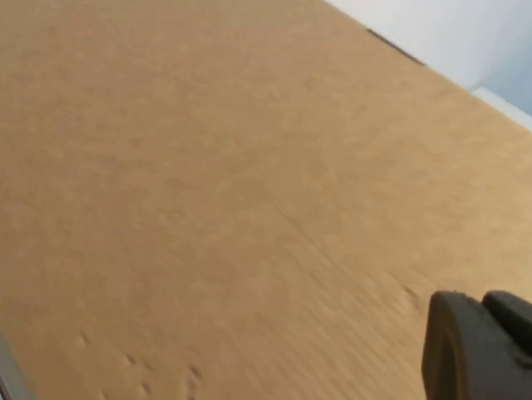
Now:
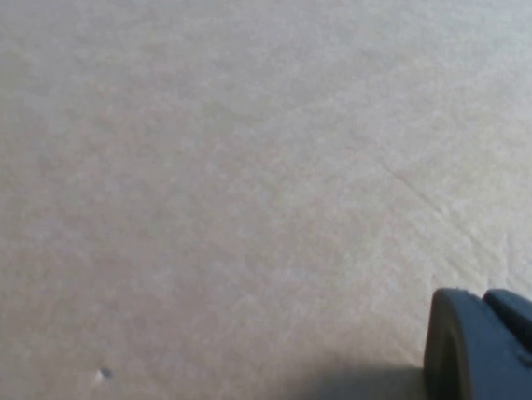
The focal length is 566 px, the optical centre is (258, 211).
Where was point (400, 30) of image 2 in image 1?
[336, 103]
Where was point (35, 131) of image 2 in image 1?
[62, 188]
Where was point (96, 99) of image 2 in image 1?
[103, 166]
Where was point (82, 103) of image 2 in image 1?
[94, 168]
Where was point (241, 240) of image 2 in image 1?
[186, 254]
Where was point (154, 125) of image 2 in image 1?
[139, 181]
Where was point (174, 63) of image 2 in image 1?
[159, 138]
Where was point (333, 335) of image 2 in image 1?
[236, 311]
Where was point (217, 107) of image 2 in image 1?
[184, 168]
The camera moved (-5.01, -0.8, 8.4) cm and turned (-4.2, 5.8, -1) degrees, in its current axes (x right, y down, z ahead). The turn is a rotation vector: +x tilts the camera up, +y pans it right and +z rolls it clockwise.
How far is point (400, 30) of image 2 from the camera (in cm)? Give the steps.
In image 1: (336, 103)
Lens distortion: small
Corrected for the turn = (336, 103) rotated by (4.2, -5.8, 1) degrees = (281, 61)
Parallax in x = 281 - 400 = -119 px
Pixels from centre = 281 - 258 = 23 px
Depth = (focal length · move right - pixels from centre · move ahead) / parallax = (566 · (-5.01) - 23 · 8.4) / (-119) = (-2835.66 - 193.2) / (-119) = -3028.86 / (-119) = 25.5 cm
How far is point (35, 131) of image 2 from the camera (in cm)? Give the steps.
In image 1: (62, 188)
Lens distortion: small
Corrected for the turn = (62, 188) rotated by (4.2, -5.8, 1) degrees = (-5, 140)
Parallax in x = -5 - 35 = -40 px
Pixels from centre = -5 - 258 = -263 px
Depth = (focal length · move right - pixels from centre · move ahead) / parallax = (566 · (-5.01) - (-263) · 8.4) / (-40) = (-2835.66 - (-2209.2)) / (-40) = -626.46 / (-40) = 15.7 cm
